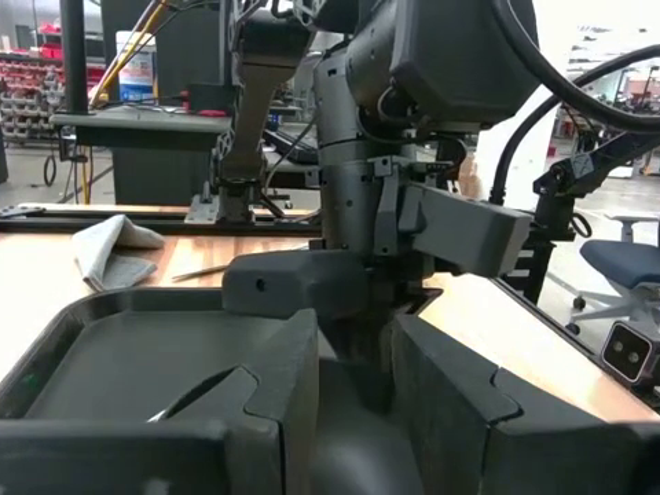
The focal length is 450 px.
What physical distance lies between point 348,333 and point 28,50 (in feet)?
17.748

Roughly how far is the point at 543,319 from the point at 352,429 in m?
0.324

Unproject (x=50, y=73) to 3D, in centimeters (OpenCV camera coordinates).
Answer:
(-283.1, -175.9, 439.2)

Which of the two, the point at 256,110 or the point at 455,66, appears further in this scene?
the point at 256,110

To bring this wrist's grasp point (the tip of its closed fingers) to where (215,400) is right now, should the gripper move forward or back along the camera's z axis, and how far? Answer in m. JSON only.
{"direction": "back", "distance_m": 0.047}

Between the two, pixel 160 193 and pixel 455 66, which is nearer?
pixel 455 66

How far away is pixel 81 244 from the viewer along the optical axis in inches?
21.71

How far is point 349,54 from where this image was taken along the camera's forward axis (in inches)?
8.69

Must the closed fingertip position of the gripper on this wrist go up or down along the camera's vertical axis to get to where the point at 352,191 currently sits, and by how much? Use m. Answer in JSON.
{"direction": "up", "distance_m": 0.050}

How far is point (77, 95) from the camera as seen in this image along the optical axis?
3.317ft

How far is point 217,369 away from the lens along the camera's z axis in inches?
15.74

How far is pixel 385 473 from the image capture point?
0.297 metres

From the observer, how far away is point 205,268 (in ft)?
1.988

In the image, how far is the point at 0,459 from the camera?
0.035 m

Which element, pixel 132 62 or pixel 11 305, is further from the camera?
pixel 132 62

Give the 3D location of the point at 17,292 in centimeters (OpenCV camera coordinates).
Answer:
(-36.3, 5.2, 50.0)

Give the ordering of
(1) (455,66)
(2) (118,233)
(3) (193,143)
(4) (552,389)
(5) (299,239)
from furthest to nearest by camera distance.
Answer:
(3) (193,143) > (5) (299,239) > (2) (118,233) > (4) (552,389) > (1) (455,66)

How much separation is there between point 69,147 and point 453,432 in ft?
4.305

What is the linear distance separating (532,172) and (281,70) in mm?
3757

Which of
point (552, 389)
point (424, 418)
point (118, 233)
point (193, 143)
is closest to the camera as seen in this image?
point (424, 418)

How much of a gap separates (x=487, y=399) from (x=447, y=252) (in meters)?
0.162

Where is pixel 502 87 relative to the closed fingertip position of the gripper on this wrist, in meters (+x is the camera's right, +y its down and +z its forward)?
(0.063, -0.085, 0.073)

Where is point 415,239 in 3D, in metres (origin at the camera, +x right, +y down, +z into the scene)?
(0.045, -0.004, 0.234)

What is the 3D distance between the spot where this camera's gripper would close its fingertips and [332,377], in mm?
289

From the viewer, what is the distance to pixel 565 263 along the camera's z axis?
3.062 m

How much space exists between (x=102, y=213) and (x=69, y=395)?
477 millimetres

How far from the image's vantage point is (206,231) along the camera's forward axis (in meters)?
0.736
